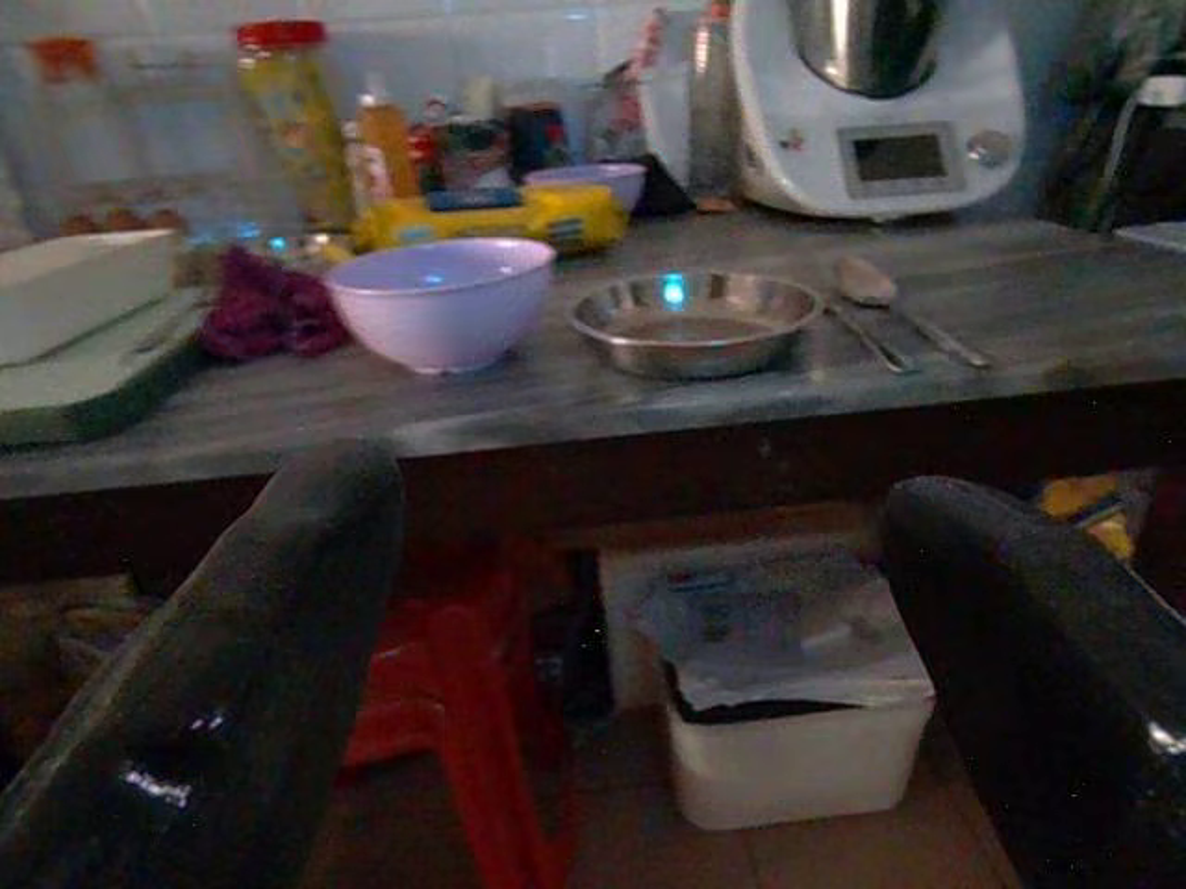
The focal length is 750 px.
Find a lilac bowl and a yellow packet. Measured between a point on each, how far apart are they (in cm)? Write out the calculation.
Lilac bowl: at (440, 299), depth ≈ 41.5 cm
Yellow packet: at (492, 215), depth ≈ 69.1 cm
Gap across the image ≈ 13.0 cm
Depth gap = 69.1 − 41.5 = 27.6 cm
Straight-line distance = √(gap across the image² + depth gap²) = √(13.0² + 27.6²) = 30.5 cm
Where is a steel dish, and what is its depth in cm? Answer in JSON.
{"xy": [693, 321], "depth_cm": 51.0}
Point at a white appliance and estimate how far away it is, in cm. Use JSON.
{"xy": [877, 102], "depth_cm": 78.2}
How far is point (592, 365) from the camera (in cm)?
46.3
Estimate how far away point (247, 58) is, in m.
0.831
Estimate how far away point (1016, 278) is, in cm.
57.1
